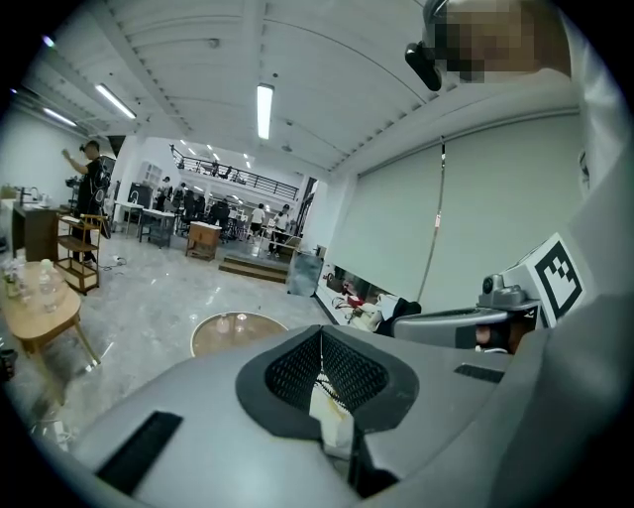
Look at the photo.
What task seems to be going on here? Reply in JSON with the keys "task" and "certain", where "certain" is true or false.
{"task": "unclear; the gripper is held up in a large indoor room and is not clearly handling anything", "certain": false}
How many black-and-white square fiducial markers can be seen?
There is one black-and-white square marker in view.
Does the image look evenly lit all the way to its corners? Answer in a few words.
No, the corners are black.
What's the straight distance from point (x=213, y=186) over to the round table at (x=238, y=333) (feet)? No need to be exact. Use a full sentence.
The segment joining point (x=213, y=186) and the round table at (x=238, y=333) has a length of 18 ft.
